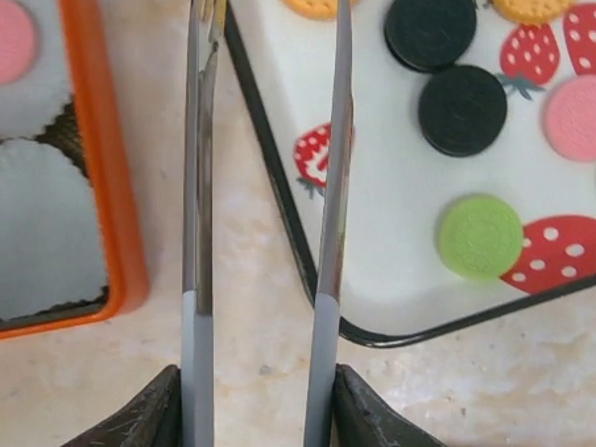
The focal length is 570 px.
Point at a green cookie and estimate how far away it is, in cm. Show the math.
Location: (479, 228)
Edge pixels: (438, 237), (522, 237)
Size in pixels = 522 - 438 = 84 px
Physical size ~ 4.4 cm
Distance from the camera = focal length * physical size / size in pixels = 570 * 4.4 / 84 = 29.9 cm
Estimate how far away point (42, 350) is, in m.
0.309
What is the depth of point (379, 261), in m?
0.306
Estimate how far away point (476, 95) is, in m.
0.290
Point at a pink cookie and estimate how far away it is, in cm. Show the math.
Location: (588, 116)
Edge pixels: (586, 75), (586, 161)
Size in pixels = 161 - 75 = 86 px
Physical size ~ 4.4 cm
Distance from the camera = focal length * physical size / size in pixels = 570 * 4.4 / 86 = 29.2 cm
